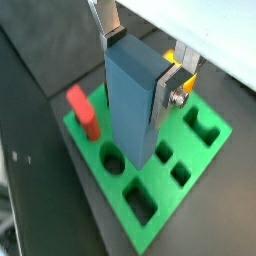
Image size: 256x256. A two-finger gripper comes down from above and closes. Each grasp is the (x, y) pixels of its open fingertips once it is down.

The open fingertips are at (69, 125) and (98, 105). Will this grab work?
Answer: Yes

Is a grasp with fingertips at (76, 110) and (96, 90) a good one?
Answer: No

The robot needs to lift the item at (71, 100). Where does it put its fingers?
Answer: [[73, 127], [96, 108]]

